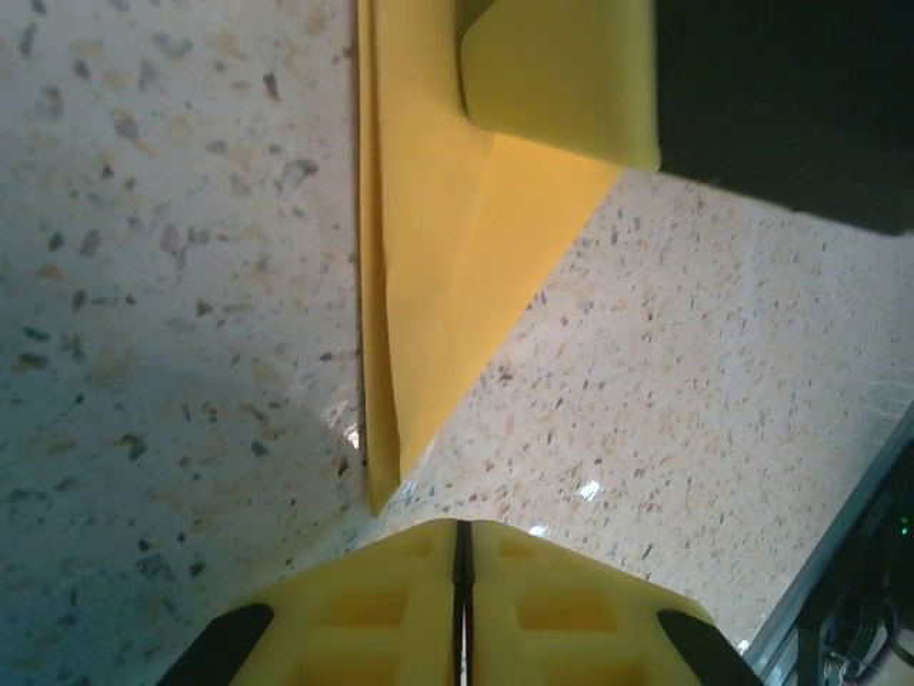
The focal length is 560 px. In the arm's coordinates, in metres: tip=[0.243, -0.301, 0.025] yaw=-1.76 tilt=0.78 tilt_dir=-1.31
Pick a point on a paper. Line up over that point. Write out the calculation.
Paper: pixel (457, 243)
Spot straight below the gripper: (407, 512)
Error right in the image: about 0.012 m
Error up in the image: about 0.051 m
Image right, in the arm's axes = (cos(yaw), sin(yaw)) = (cos(-1.76), sin(-1.76)) = (-0.188, -0.982)
Image up, in the arm's axes = (-sin(yaw), cos(yaw)) = (0.982, -0.188)
Move = error right * image right + error up * image up = 0.012 * (-0.188, -0.982) + 0.051 * (0.982, -0.188) = (0.048, -0.021) m
New position = tip + move = (0.243, -0.301) + (0.048, -0.021) = (0.291, -0.322) m
Length of the move = sqrt(0.048^2 + (-0.021)^2) = 0.052 m
Already lined up (within 0.02 m)? 0.052 >= 0.02, so no
